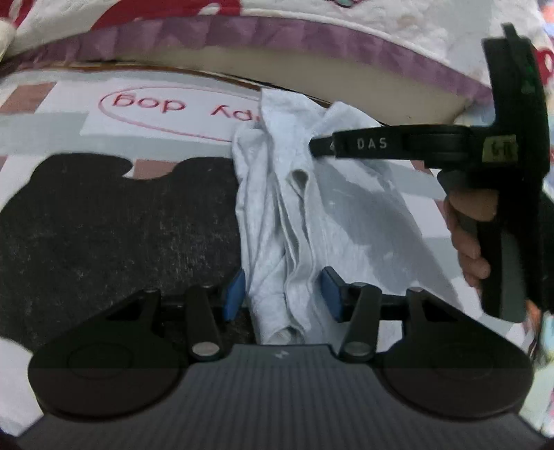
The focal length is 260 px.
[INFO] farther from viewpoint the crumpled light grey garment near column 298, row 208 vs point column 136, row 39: Point column 136, row 39
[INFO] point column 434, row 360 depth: 2 in
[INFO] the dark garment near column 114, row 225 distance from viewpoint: 6 in
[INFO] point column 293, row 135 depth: 8 in
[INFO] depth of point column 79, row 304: 4 in
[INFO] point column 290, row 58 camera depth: 12 in
